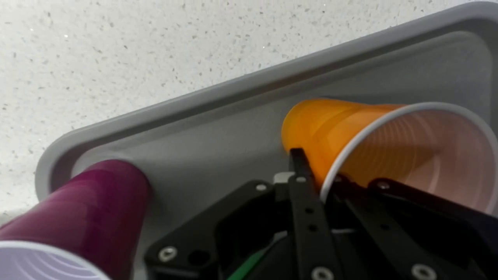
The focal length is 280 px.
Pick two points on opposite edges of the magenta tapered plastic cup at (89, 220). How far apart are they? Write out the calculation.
True size: about 7.6 cm
Endpoints: (13, 220), (142, 220)
Apparent size = 142 - 13 = 129 px
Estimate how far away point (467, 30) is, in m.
0.23
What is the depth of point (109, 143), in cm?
23.3
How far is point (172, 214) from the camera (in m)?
0.26
